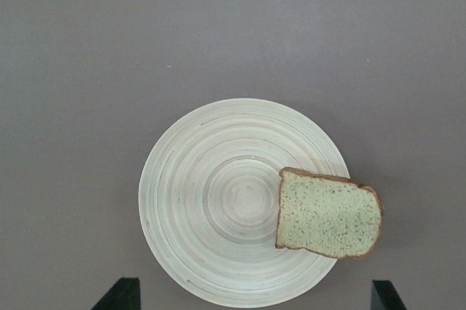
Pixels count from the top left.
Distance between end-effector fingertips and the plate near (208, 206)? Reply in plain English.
Approximately 41.6 centimeters.

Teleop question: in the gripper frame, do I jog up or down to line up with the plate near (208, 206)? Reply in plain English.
It's down.

